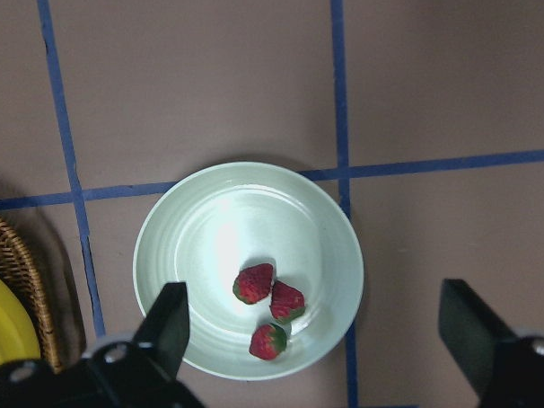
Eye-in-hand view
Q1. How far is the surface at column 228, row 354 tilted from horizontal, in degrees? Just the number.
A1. 28

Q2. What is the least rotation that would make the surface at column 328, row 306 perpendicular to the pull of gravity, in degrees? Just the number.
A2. 26

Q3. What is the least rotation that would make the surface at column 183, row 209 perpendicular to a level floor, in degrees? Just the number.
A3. 68

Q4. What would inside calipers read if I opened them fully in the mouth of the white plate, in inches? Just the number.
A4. 7.4

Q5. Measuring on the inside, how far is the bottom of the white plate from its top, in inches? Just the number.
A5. 0.8

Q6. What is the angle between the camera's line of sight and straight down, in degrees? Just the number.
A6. 15

